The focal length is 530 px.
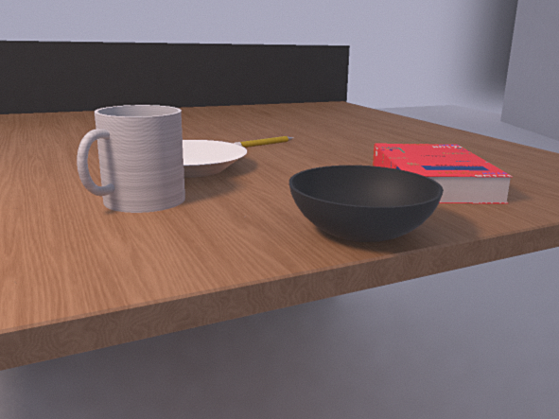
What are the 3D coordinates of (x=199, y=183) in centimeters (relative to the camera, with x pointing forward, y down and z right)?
(67.5, -3.3, -10.2)

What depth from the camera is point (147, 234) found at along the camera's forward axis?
50.9 centimetres

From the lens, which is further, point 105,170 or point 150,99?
point 150,99

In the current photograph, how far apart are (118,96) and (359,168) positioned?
0.85 m

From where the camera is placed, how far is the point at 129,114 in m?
0.61

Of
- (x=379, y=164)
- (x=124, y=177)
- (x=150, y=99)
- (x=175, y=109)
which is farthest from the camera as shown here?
(x=150, y=99)

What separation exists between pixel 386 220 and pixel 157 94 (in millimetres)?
970

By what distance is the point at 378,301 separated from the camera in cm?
167.7

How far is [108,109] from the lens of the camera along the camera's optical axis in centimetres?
59.3

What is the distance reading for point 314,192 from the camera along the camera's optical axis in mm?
557

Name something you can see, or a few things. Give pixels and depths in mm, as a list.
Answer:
- pen [264, 141]: 902 mm
- mug [136, 158]: 548 mm
- bowl [364, 193]: 574 mm
- book [448, 170]: 624 mm

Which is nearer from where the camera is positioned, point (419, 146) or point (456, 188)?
point (456, 188)

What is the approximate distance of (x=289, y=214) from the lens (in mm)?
568

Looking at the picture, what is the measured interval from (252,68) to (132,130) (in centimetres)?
88.0

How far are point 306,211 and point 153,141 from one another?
18.4cm

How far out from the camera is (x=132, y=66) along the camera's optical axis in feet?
4.09

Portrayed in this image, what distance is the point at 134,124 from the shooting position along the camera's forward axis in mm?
537

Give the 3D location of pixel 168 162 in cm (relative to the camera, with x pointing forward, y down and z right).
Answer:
(56.6, -5.0, -11.8)
